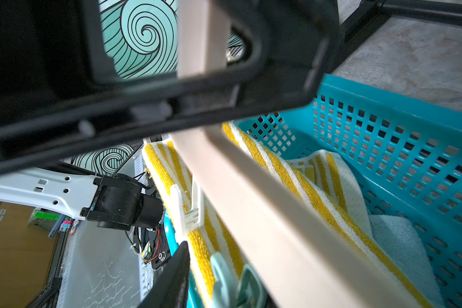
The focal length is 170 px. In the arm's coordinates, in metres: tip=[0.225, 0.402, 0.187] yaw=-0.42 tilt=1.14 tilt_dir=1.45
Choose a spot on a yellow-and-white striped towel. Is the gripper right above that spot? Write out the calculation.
Yellow-and-white striped towel: at (201, 247)
Spot straight below the gripper: (298, 266)
Offset right in the image: about -0.019 m
Offset up in the image: about 0.004 m
Image right, in the arm's axes = (cos(yaw), sin(yaw)) = (cos(-0.42), sin(-0.42)) = (0.913, -0.408)
Image up, in the arm's axes = (-sin(yaw), cos(yaw)) = (0.408, 0.913)
Move = offset right * image right + offset up * image up = -0.019 * (0.913, -0.408) + 0.004 * (0.408, 0.913) = (-0.016, 0.011) m
New position = tip + move = (0.225, 0.402) + (-0.016, 0.011) = (0.209, 0.413) m
Length of the move = sqrt((-0.016)^2 + 0.011^2) = 0.019 m
Lined up (within 0.02 m)? 0.019 < 0.02, so yes
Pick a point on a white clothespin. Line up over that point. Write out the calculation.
White clothespin: at (178, 211)
Spot straight below the gripper: (298, 266)
Offset right in the image: about -0.025 m
Offset up in the image: about 0.021 m
Image right, in the arm's axes = (cos(yaw), sin(yaw)) = (cos(-0.42), sin(-0.42)) = (0.913, -0.408)
Image up, in the arm's axes = (-sin(yaw), cos(yaw)) = (0.408, 0.913)
Move = offset right * image right + offset up * image up = -0.025 * (0.913, -0.408) + 0.021 * (0.408, 0.913) = (-0.014, 0.029) m
New position = tip + move = (0.225, 0.402) + (-0.014, 0.029) = (0.211, 0.431) m
Length of the move = sqrt((-0.014)^2 + 0.029^2) = 0.032 m
Lined up to begin with (within 0.02 m)? 0.032 >= 0.02, so no
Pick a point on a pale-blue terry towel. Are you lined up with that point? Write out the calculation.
Pale-blue terry towel: at (401, 245)
Spot straight below the gripper: (298, 266)
Offset right in the image: about 0.101 m
Offset up in the image: about 0.011 m
Image right, in the arm's axes = (cos(yaw), sin(yaw)) = (cos(-0.42), sin(-0.42)) = (0.913, -0.408)
Image up, in the arm's axes = (-sin(yaw), cos(yaw)) = (0.408, 0.913)
Move = offset right * image right + offset up * image up = 0.101 * (0.913, -0.408) + 0.011 * (0.408, 0.913) = (0.097, -0.031) m
New position = tip + move = (0.225, 0.402) + (0.097, -0.031) = (0.322, 0.371) m
Length of the move = sqrt(0.097^2 + (-0.031)^2) = 0.102 m
Lined up (within 0.02 m)? 0.102 >= 0.02, so no
